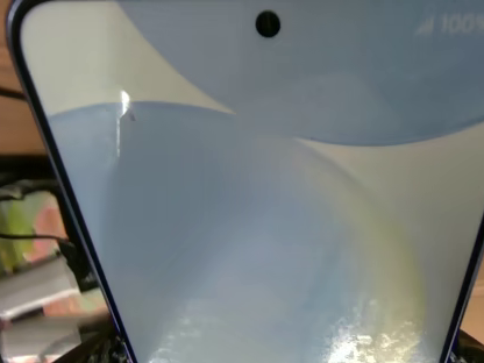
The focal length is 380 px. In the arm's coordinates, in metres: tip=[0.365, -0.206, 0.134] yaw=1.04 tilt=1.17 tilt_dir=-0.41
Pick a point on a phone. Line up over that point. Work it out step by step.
Phone: pixel (280, 134)
Where the gripper would land: (289, 343)
Error right in the image ≈ 0.011 m (measured parallel to the ground, though from here the point appears left of the landing spot)
Error up in the image ≈ 0.034 m
Image right, in the arm's axes = (cos(yaw), sin(yaw)) = (cos(1.04), sin(1.04)) = (0.506, 0.862)
Image up, in the arm's axes = (-sin(yaw), cos(yaw)) = (-0.862, 0.506)
Move = error right * image right + error up * image up = 0.011 * (0.506, 0.862) + 0.034 * (-0.862, 0.506) = (-0.024, 0.027) m
Target = tip + move = (0.365, -0.206) + (-0.024, 0.027) = (0.341, -0.179) m
Length of the move = sqrt((-0.024)^2 + 0.027^2) = 0.036 m
Lined up to begin with (within 0.02 m)? 0.036 >= 0.02, so no
